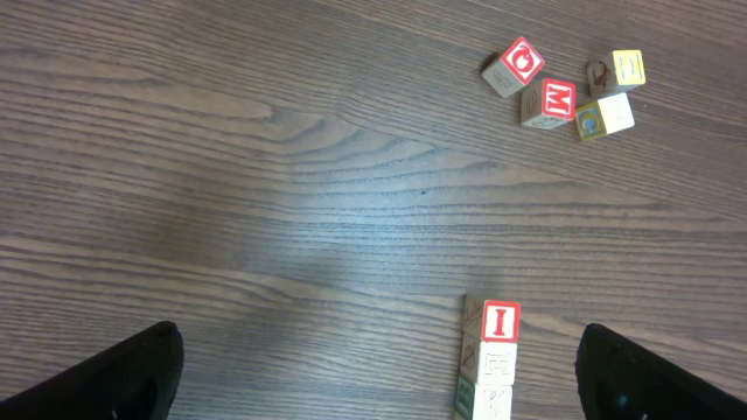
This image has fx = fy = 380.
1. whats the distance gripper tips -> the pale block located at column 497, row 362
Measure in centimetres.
21.6
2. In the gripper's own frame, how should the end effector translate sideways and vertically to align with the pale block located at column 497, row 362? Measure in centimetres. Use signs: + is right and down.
(9.0, 14.8)
